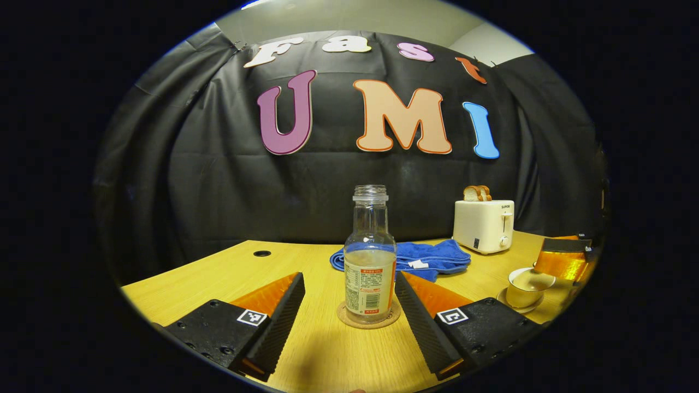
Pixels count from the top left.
(1) Tell me which of the point at (372, 259) and the point at (313, 118) is more distant from the lens.
Solution: The point at (313, 118).
(2) For this image, is the point at (424, 215) less than 400 mm away from the camera? Yes or no?
Solution: No.
(3) What is the true 3D distance from the point at (313, 118) to the point at (372, 259) in millimetres?
Solution: Roughly 554 mm.
(4) Length of the straight line joining the point at (397, 86) and the point at (315, 195) in millimetres?
Solution: Roughly 558 mm.
(5) From the camera's point of view, is the point at (315, 195) more than 1100 mm away? Yes or no?
Solution: No.
(6) Tell me how far into the scene the point at (397, 86) sits, measured from the camera. Report lengths in millimetres.
Solution: Roughly 514 mm.
(7) depth of the point at (495, 174)
Report lengths in millimetres.
Solution: Roughly 490 mm.
